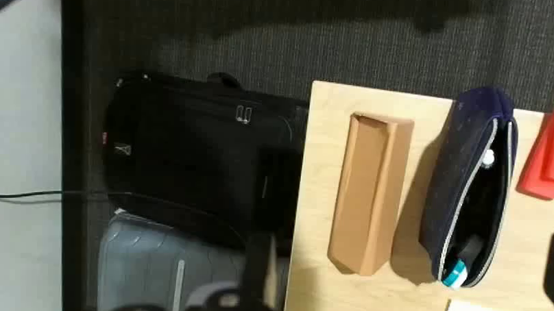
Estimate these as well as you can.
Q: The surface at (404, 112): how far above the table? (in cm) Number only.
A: 0
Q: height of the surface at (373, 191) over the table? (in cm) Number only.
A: 6
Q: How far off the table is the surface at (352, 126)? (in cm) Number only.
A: 2
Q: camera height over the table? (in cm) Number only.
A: 55
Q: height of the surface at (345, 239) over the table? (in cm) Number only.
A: 4
